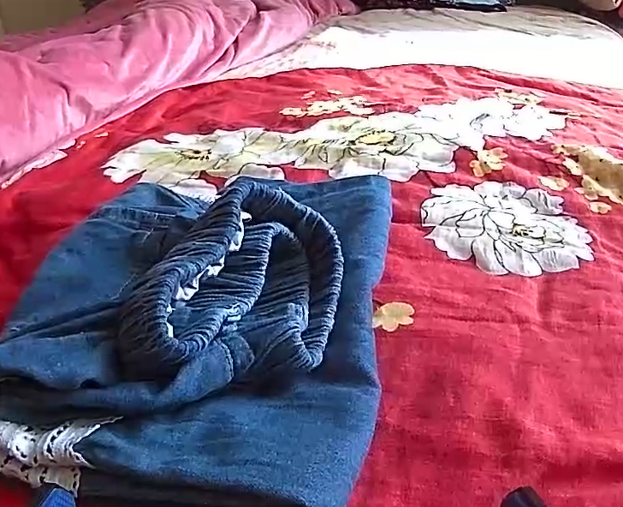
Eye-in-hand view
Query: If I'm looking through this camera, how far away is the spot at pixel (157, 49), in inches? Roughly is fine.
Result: Maybe 31 in.
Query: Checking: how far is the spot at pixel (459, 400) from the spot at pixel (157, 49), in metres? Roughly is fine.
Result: I'd say 0.77 m.
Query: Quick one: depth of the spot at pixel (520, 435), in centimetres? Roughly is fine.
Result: The depth is 18 cm.
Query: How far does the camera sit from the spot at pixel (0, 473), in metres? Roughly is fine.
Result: 0.19 m from the camera.
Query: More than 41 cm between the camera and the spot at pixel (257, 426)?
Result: no
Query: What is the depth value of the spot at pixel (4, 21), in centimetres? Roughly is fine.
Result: About 246 cm.
